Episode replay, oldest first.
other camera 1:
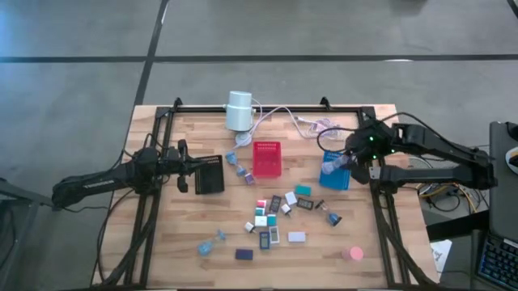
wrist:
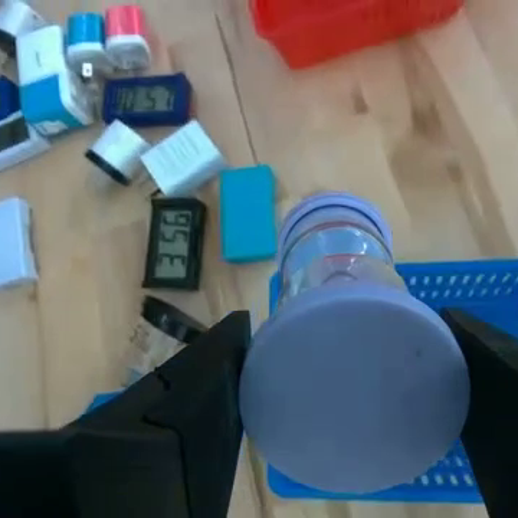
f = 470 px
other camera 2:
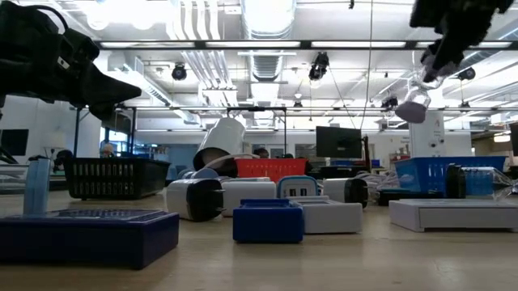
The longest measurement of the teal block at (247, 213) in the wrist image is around seven centimetres.
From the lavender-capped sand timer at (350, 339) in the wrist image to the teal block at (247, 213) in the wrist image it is twenty-three centimetres.
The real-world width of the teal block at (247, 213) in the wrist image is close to four centimetres.
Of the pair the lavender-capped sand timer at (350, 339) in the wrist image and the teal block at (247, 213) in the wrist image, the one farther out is the teal block.
